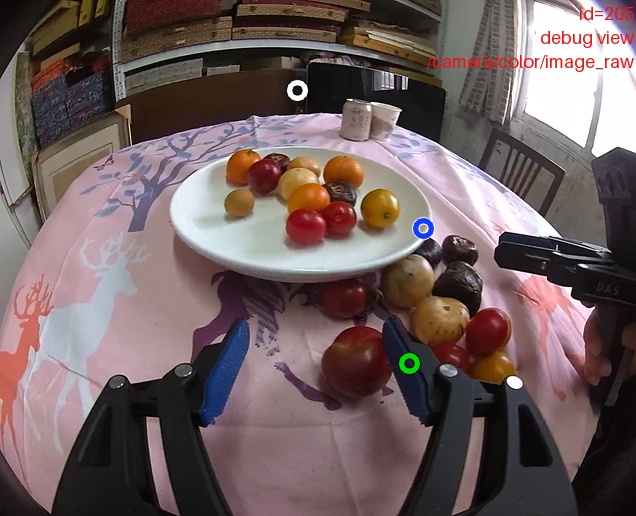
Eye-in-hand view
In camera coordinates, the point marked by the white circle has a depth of 99.3 cm.
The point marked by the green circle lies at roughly 8.2 cm from the camera.
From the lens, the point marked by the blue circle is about 18.6 cm away.
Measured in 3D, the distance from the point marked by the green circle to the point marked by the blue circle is 13.5 cm.
